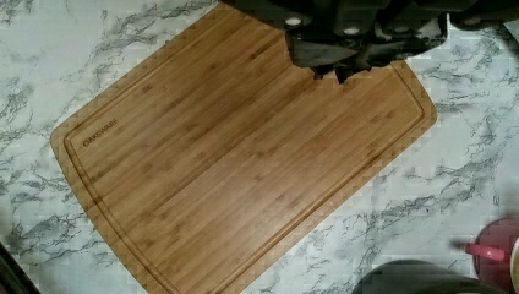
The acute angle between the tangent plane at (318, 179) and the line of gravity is 87 degrees.
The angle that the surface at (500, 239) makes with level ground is 88 degrees.
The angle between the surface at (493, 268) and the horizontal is 87 degrees.
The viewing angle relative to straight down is 10 degrees.
